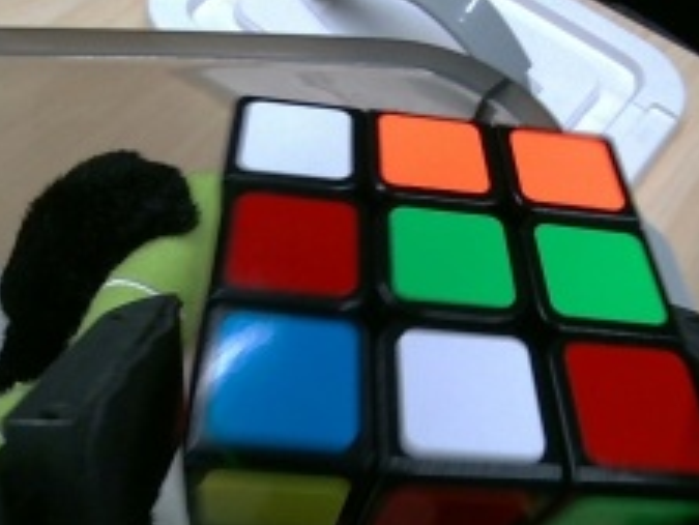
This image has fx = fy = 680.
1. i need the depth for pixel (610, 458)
About 69 mm
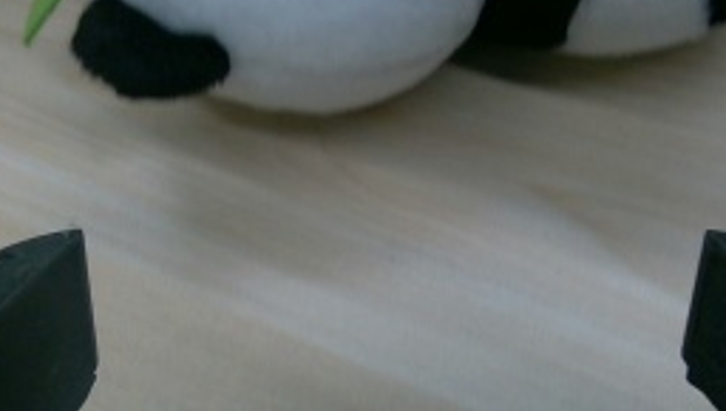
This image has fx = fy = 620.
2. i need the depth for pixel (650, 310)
About 163 mm
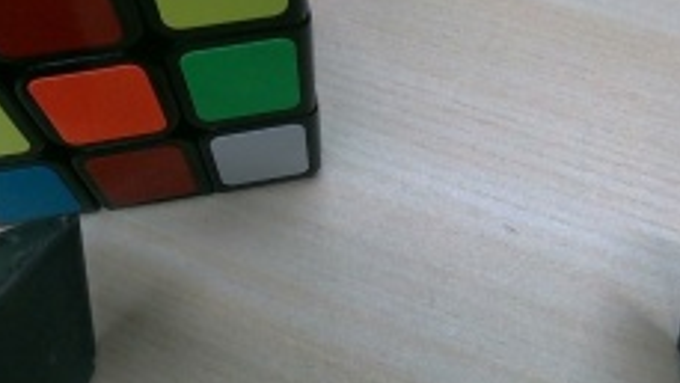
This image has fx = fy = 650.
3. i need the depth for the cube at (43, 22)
About 71 mm
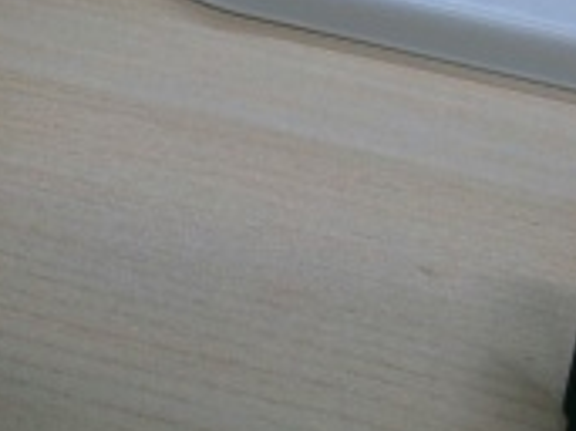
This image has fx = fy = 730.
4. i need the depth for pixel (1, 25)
About 122 mm
